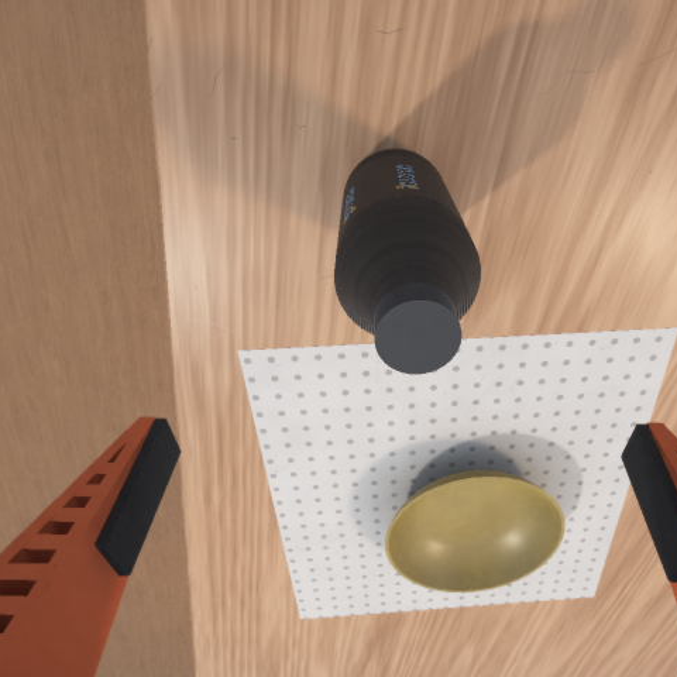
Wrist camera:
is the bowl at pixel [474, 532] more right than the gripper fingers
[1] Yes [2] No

[1]

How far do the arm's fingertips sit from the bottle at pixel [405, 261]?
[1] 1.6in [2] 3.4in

[2]

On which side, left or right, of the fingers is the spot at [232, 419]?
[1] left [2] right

[1]

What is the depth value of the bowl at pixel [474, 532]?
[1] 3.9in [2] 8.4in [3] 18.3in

[3]

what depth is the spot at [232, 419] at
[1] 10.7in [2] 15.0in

[2]

